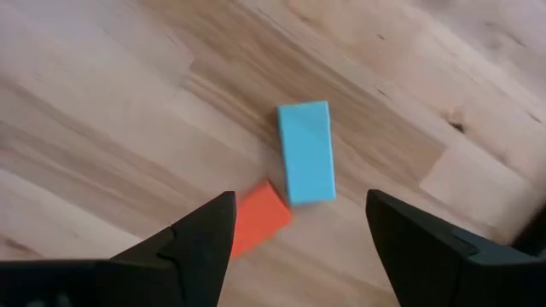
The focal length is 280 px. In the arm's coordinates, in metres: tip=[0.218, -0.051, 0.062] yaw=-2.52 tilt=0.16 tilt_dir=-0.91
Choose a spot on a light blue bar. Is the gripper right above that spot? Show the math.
Light blue bar: pixel (304, 153)
Spot straight below the gripper: (296, 163)
Gap right in the picture ≈ 0.005 m
Gap up in the picture ≈ 0.007 m
Picture right, in the arm's axes = (cos(yaw), sin(yaw)) = (cos(-2.52), sin(-2.52)) = (-0.813, -0.582)
Picture up, in the arm's axes = (-sin(yaw), cos(yaw)) = (0.582, -0.813)
Move = gap right × picture right + gap up × picture up = 0.005 × (-0.813, -0.582) + 0.007 × (0.582, -0.813) = (0.000, -0.009) m
New position = tip + move = (0.218, -0.051) + (0.000, -0.009) = (0.218, -0.060) m
Distance to move = √(0.000² + (-0.009)²) = 0.009 m
Lined up (within 0.02 m)? 0.009 < 0.02, so yes
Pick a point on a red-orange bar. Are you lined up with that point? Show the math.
Red-orange bar: pixel (257, 217)
Spot straight below the gripper: (296, 163)
Gap right in the picture ≈ -0.024 m
Gap up in the picture ≈ -0.034 m
Picture right, in the arm's axes = (cos(yaw), sin(yaw)) = (cos(-2.52), sin(-2.52)) = (-0.813, -0.582)
Picture up, in the arm's axes = (-sin(yaw), cos(yaw)) = (0.582, -0.813)
Move = gap right × picture right + gap up × picture up = -0.024 × (-0.813, -0.582) + (-0.034) × (0.582, -0.813) = (0.000, 0.042) m
New position = tip + move = (0.218, -0.051) + (0.000, 0.042) = (0.218, -0.009) m
Distance to move = √(0.000² + 0.042²) = 0.042 m
Lined up (within 0.02 m)? 0.042 ≥ 0.02, so no
